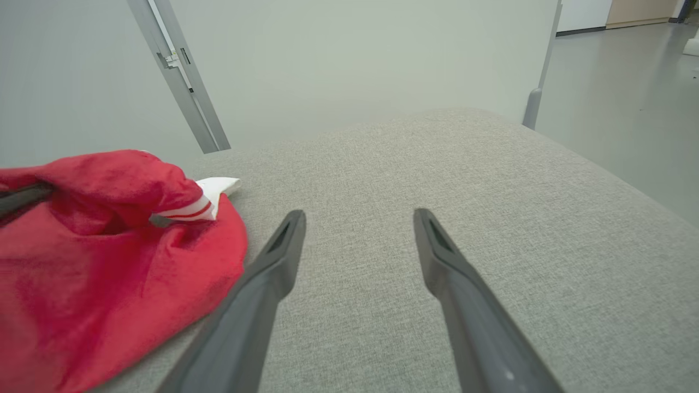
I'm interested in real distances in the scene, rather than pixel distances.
d(point (259,96), point (188,280))	60.8 cm.
closer to camera (point (239,208) vs point (344,324))	Point (344,324).
point (626,329) camera distance	15.3 cm.
